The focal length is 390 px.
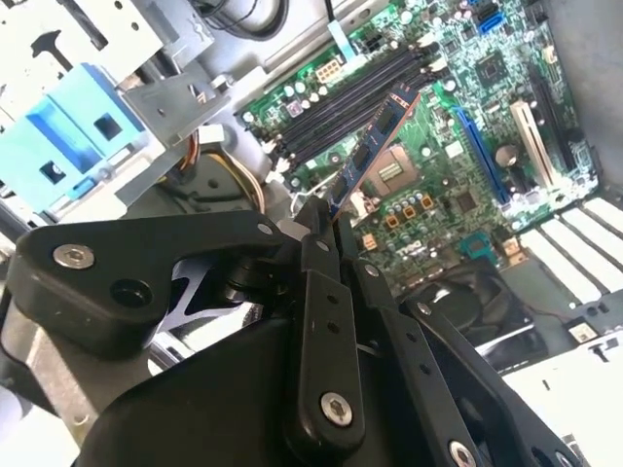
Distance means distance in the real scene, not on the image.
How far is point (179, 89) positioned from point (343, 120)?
0.450 ft

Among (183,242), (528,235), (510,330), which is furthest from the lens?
(528,235)

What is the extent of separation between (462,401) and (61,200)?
0.227 metres

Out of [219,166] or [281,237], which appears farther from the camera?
[219,166]

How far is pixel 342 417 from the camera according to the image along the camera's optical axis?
0.062 metres

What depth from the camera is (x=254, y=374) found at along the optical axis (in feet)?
0.233

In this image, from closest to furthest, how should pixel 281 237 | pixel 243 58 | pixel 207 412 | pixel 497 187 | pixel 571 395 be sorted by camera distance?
pixel 207 412
pixel 281 237
pixel 243 58
pixel 497 187
pixel 571 395

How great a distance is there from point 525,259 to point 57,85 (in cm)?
37.5

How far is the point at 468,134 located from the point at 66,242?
13.07 inches

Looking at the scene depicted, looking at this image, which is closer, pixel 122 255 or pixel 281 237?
pixel 122 255

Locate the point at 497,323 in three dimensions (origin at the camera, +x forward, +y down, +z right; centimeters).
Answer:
(27.9, 6.6, 13.6)

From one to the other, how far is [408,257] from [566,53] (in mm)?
219

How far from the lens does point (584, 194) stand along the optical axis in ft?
1.195

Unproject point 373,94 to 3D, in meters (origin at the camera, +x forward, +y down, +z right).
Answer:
(0.321, -0.116, 0.052)

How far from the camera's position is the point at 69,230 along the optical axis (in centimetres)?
7.4

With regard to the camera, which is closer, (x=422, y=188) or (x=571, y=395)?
(x=422, y=188)

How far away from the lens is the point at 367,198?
0.366 metres

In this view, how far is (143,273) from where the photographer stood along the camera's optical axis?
74mm

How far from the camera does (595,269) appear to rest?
0.997 ft

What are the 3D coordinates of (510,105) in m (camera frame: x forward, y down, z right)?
(0.327, -0.109, 0.171)

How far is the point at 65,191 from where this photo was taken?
20.7 centimetres

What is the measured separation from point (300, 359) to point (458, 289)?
0.950ft

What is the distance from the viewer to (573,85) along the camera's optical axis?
31.3 cm
